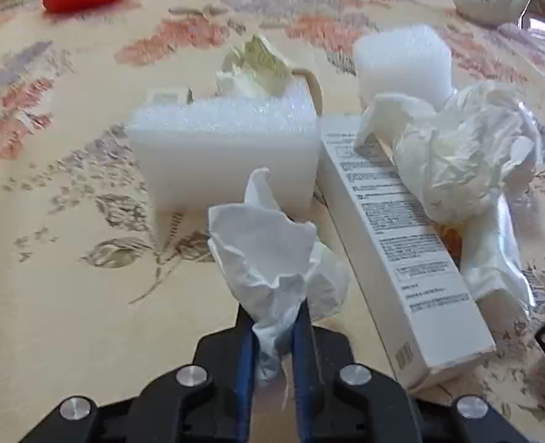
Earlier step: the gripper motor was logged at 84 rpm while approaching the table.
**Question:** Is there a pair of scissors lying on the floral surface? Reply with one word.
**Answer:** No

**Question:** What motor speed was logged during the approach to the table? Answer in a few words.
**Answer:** 84 rpm

**Question:** Is the distance from the camera to the crumpled white tissue @ <276, 261> smaller than the distance from the camera to the long white box @ <399, 249>? Reply YES or NO.
**Answer:** YES.

**Question:** distance camera the white foam block @ <224, 151>
(in millimetres) A rough figure will do. Don't use digits.
**Answer:** One hundred sixty-six millimetres.

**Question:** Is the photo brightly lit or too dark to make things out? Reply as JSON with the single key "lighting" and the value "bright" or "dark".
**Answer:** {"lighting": "bright"}

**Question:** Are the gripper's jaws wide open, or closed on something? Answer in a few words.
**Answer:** Closed on something

